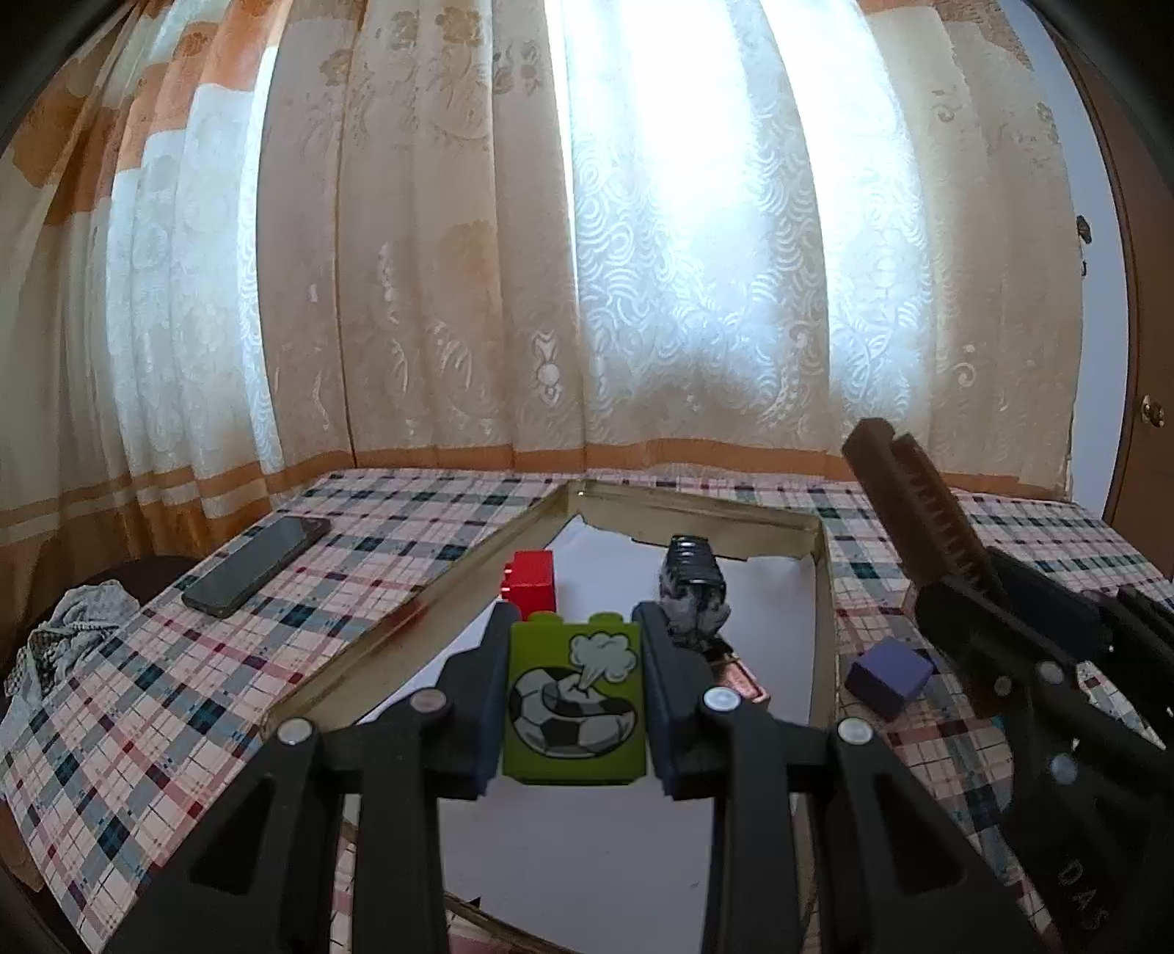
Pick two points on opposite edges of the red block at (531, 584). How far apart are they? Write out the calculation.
Actual size ≈ 2.4 cm
Opposite edges: (500, 586), (555, 583)
Size in pixels = √((555 − 500)² + (586 − 583)²) = 55 px
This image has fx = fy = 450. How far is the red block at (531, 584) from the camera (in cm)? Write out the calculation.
Distance from the camera = focal length × actual size ÷ size in pixels = 450 × 2.4 ÷ 55 = 19.6 cm
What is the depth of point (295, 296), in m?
0.438
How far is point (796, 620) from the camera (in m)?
0.242
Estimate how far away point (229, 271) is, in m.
0.420
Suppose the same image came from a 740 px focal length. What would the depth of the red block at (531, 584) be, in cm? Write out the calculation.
Distance from the camera = focal length × actual size ÷ size in pixels = 740 × 2.4 ÷ 55 = 32.3 cm
